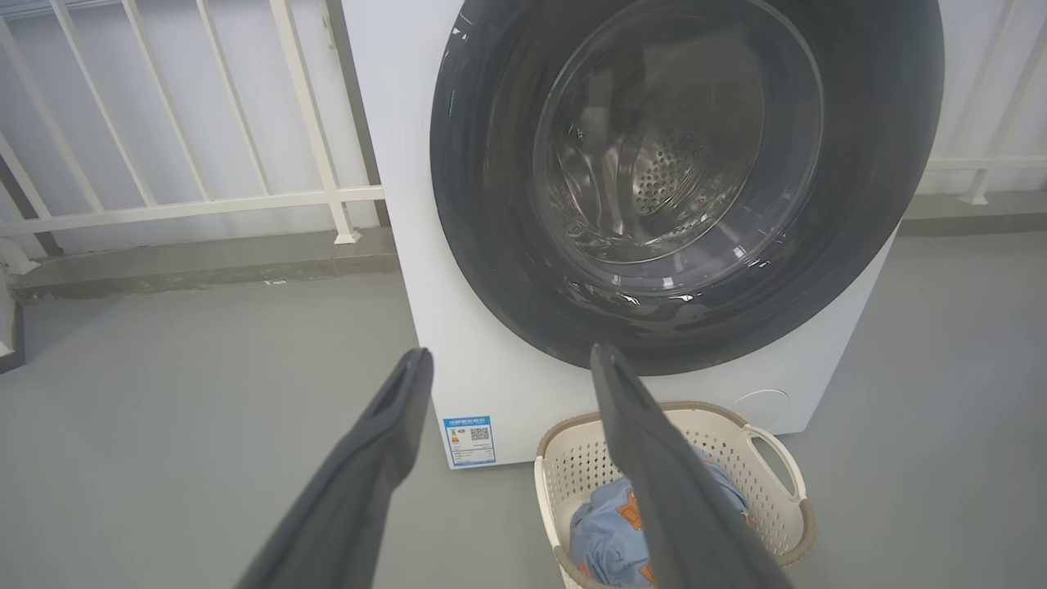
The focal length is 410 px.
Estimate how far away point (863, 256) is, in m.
0.427
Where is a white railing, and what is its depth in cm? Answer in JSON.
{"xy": [332, 195], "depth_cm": 119.0}
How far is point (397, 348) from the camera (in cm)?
92.0
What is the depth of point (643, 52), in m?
0.384
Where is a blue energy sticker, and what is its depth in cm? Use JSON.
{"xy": [470, 440], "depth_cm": 58.9}
